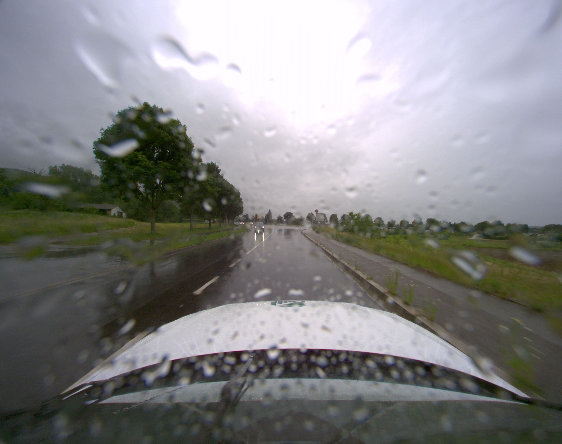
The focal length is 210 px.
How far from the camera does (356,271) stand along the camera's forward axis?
6035 mm

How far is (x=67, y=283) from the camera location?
5.52 metres

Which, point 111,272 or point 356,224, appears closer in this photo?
point 111,272

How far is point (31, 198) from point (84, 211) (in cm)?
1084

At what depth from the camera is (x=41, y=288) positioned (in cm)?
499

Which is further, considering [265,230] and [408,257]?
[265,230]

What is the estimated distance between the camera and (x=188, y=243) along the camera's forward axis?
43.6 ft

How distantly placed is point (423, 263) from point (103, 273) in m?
9.89

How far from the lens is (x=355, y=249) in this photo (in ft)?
35.1

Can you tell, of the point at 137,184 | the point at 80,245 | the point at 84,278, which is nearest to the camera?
the point at 84,278

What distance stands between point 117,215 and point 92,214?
6.23 m

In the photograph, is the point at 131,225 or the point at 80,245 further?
the point at 131,225

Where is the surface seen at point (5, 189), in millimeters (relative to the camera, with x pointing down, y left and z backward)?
(-11628, 105194, -79039)

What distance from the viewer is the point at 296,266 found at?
7461 mm

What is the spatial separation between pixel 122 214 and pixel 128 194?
2910 inches

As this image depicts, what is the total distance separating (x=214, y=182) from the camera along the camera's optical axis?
99.6ft

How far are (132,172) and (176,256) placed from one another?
28.9ft

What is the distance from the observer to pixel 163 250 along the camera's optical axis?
1032 cm

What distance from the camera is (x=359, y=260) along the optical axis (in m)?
7.50

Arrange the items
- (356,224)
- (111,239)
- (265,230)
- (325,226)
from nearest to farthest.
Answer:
(111,239)
(356,224)
(325,226)
(265,230)

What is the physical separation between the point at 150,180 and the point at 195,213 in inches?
733

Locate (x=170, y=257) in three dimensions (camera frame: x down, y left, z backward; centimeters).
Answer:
(187, 591, -1083)

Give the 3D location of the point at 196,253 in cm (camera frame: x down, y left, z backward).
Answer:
(222, 611, -1450)
